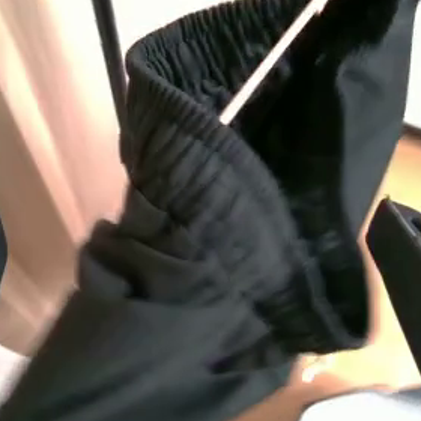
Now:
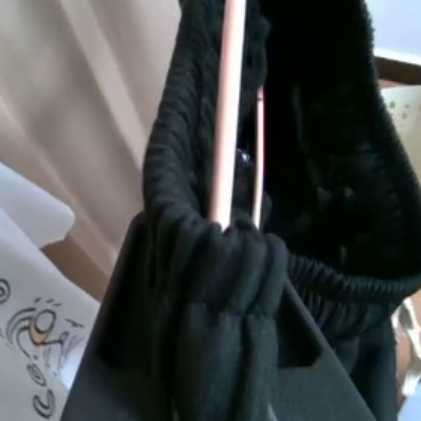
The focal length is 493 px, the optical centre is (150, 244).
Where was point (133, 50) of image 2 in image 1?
[46, 60]
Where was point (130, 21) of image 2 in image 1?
[44, 30]
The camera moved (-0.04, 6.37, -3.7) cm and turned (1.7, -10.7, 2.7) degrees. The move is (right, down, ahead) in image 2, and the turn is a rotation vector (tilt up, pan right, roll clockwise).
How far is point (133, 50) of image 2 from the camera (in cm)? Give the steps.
Match in image 1: (46, 60)
Lens distortion: small
Corrected for the turn = (46, 60) rotated by (-1.7, 10.7, -2.7) degrees = (132, 83)
Disparity in y = 83 - 50 = 33 px
Pixels from centre = 83 - 244 = -161 px
Depth = (focal length × move down - pixels from centre × move ahead) / disparity = (493 × 6.37 - (-161) × (-3.7)) / 33 = (3140.41 - 595.7) / 33 = 2544.71 / 33 = 77.1 cm
